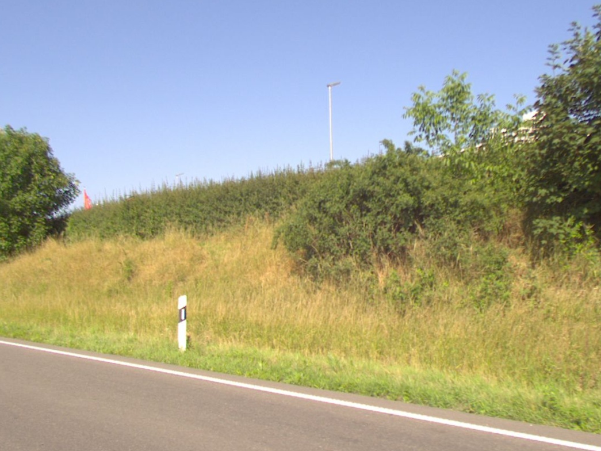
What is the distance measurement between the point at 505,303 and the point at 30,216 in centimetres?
2565

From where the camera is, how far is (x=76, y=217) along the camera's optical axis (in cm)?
2825

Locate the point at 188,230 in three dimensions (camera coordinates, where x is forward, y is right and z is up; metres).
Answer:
(21.85, -4.25, -0.22)

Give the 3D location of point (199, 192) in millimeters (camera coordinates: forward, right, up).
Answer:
(22379, -3908, 1235)

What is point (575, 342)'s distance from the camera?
8.19 m

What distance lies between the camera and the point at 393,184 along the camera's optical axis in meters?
11.6

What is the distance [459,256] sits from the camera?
10.7 m

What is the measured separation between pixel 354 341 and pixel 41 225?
74.4 feet

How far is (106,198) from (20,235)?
15.3ft

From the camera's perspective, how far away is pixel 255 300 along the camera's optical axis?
44.1 ft

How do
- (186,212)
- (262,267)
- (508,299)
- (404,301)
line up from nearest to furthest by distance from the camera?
(508,299), (404,301), (262,267), (186,212)

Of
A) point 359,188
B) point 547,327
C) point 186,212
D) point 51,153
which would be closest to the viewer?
point 547,327

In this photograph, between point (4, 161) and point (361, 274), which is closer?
point (361, 274)

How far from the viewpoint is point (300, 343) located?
33.1ft

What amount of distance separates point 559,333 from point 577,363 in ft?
2.23

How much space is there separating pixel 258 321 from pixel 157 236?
13100 mm

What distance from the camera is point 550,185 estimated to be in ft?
39.0

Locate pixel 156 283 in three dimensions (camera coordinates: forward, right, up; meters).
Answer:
(17.02, -4.30, -1.70)

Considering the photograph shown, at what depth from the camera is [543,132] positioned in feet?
33.9

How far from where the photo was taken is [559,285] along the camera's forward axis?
392 inches

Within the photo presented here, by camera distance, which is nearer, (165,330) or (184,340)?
(184,340)

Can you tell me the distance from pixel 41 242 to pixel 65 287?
8460mm

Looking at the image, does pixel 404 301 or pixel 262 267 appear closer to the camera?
pixel 404 301
